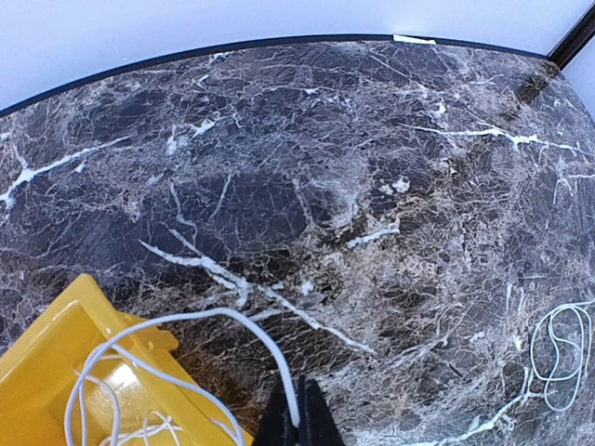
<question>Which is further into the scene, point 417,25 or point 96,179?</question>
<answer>That's point 417,25.</answer>
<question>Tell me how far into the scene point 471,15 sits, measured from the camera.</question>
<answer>Close to 31.3cm.</answer>
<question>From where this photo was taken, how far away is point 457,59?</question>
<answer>About 30.9cm from the camera.</answer>
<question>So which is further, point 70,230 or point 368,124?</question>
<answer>Point 368,124, I'd say.</answer>
